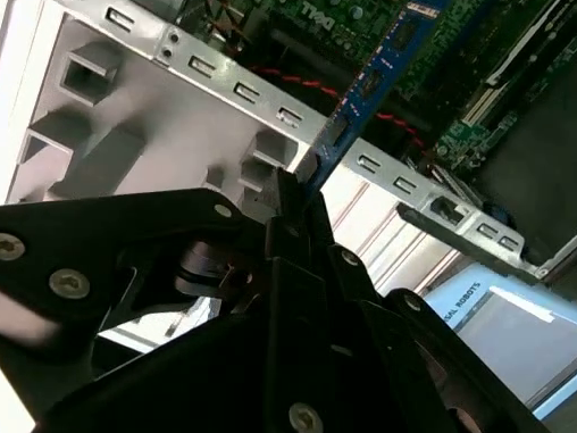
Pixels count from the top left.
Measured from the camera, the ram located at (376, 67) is 150 millimetres away.
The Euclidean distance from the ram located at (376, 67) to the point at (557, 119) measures 252 millimetres.
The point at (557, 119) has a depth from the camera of 339 millimetres.
